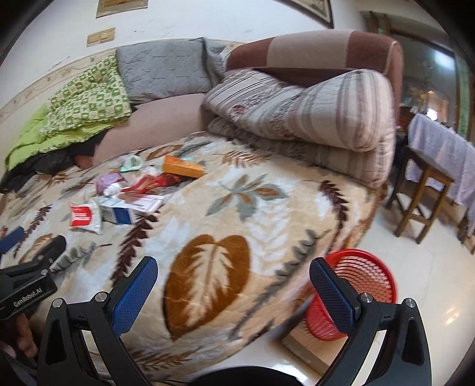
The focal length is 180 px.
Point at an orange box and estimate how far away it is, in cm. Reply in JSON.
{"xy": [174, 165], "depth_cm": 38.5}
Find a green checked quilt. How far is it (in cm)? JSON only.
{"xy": [93, 102], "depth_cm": 50.4}
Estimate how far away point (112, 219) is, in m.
0.28
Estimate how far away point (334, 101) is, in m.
0.29
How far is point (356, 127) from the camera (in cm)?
26.5
